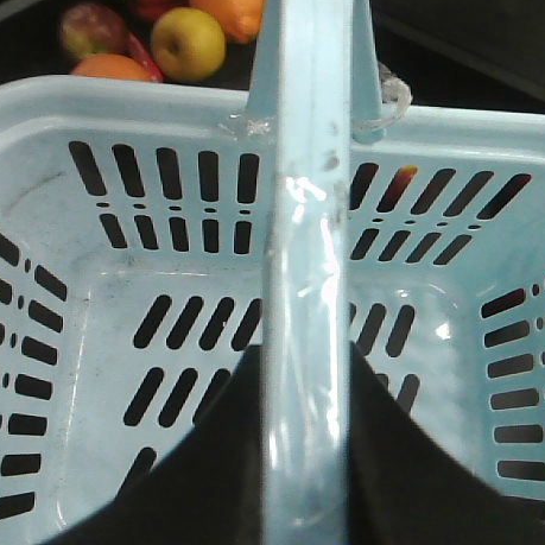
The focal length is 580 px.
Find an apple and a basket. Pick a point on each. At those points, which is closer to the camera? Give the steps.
Apple: pixel (92, 29), depth ≈ 63.4 cm
Basket: pixel (115, 217), depth ≈ 28.8 cm
Depths: 28.8 < 63.4
Closer: basket
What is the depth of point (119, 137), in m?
0.223
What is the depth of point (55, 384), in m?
0.294
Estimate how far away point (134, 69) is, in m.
0.593
